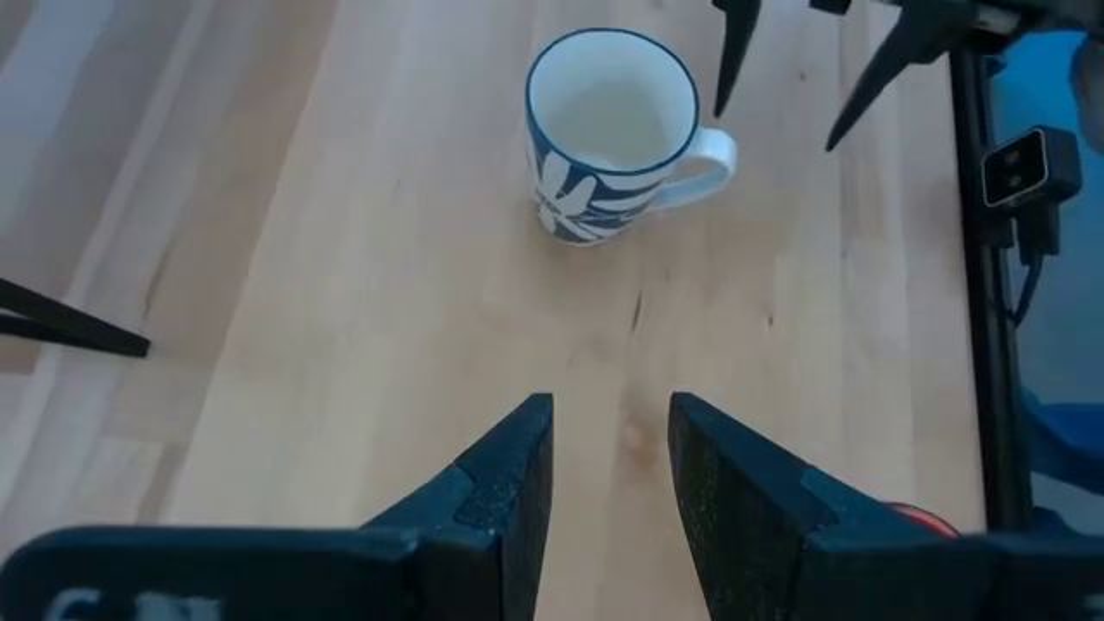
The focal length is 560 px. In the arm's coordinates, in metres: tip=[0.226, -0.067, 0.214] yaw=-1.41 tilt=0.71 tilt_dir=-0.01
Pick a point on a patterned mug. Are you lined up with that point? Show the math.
Patterned mug: pixel (611, 92)
Spot straight below the gripper: (521, 483)
Offset right in the image ≈ 0.039 m
Offset up in the image ≈ 0.201 m
Image right, in the arm's axes = (cos(yaw), sin(yaw)) = (cos(-1.41), sin(-1.41)) = (0.160, -0.987)
Image up, in the arm's axes = (-sin(yaw), cos(yaw)) = (0.987, 0.160)
Move = offset right · image right + offset up · image up = 0.039 · (0.160, -0.987) + 0.201 · (0.987, 0.160) = (0.205, -0.006) m
Goal = tip + move = (0.226, -0.067) + (0.205, -0.006) = (0.431, -0.073) m
Length of the move = √(0.205² + (-0.006)²) = 0.205 m
Lined up (within 0.02 m)? 0.205 ≥ 0.02, so no
